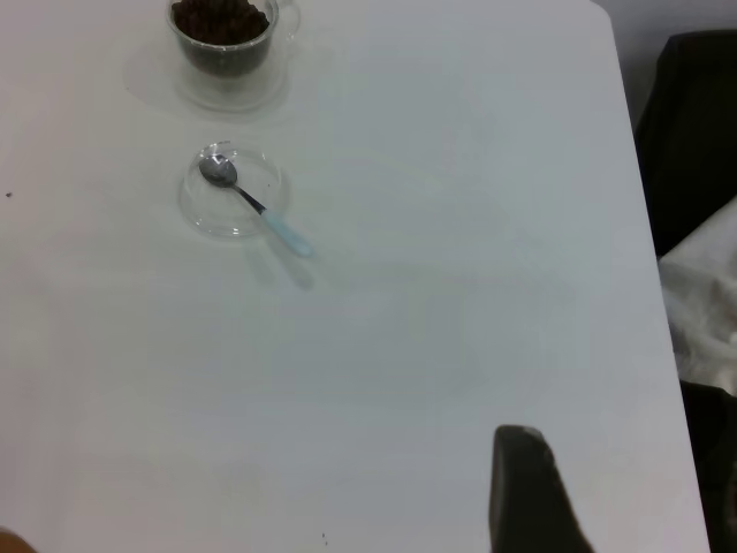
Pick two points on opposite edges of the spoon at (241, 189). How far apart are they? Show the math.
Real span ≈ 11.4 cm
Opposite edges: (204, 159), (311, 246)
Span in the image = √((311 − 204)² + (246 − 159)²) = 138 px
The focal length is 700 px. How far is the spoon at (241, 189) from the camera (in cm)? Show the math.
Depth = focal length × real span ÷ span in the image = 700 × 11.4 ÷ 138 = 57.8 cm
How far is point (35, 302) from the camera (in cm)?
49.5
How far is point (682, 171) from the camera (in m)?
0.820
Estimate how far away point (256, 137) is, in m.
0.593
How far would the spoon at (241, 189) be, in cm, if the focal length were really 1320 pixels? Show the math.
Depth = focal length × real span ÷ span in the image = 1320 × 11.4 ÷ 138 = 109.0 cm
